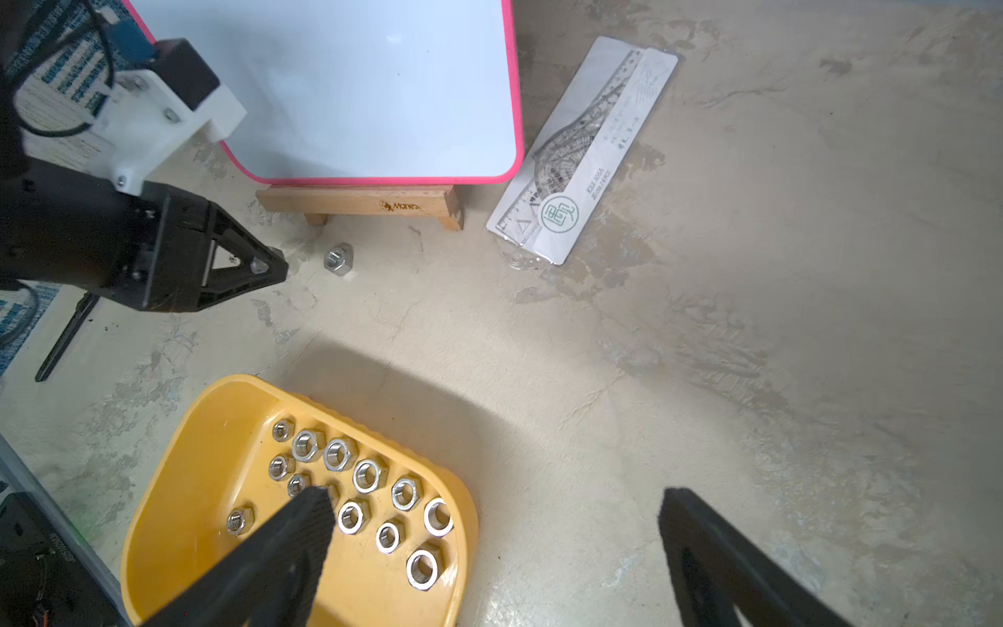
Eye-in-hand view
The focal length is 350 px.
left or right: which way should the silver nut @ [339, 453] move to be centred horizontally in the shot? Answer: right
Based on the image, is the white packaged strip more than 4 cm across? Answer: Yes
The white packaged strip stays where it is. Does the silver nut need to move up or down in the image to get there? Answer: up
